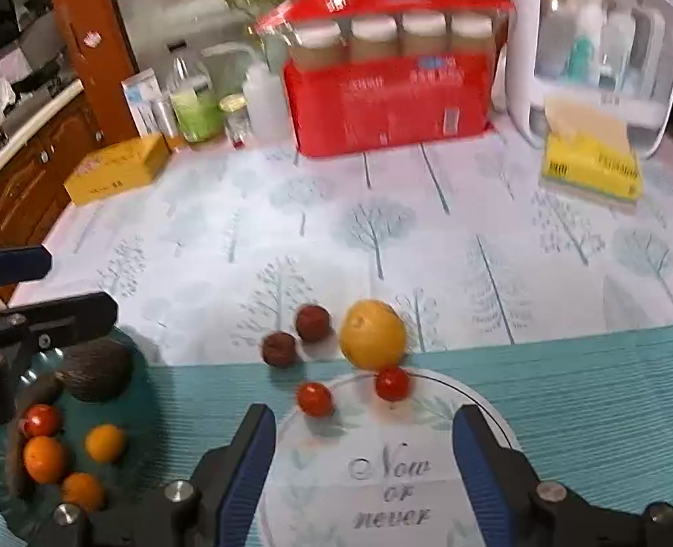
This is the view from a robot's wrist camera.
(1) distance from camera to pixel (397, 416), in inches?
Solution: 12 in.
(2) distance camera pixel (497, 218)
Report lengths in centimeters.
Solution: 43 cm.
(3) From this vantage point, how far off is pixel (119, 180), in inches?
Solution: 23 in, roughly.
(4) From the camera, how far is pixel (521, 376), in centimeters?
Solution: It's about 30 cm away.
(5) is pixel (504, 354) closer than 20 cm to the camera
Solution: No.
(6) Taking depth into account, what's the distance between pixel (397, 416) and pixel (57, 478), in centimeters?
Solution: Somewhere around 31 cm.
